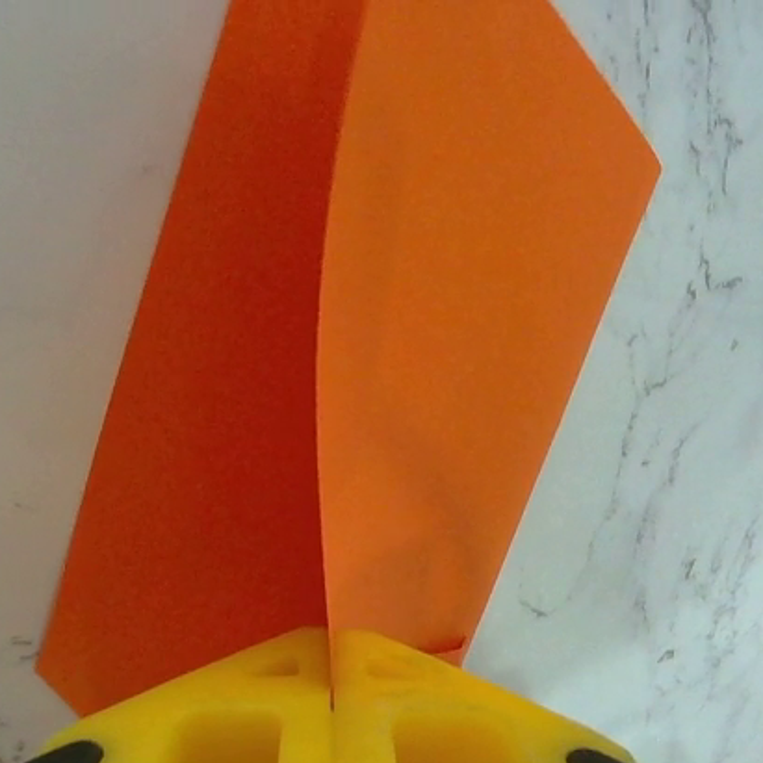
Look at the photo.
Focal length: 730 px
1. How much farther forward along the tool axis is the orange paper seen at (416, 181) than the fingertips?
0.041 m.
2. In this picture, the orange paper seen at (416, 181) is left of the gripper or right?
Right.
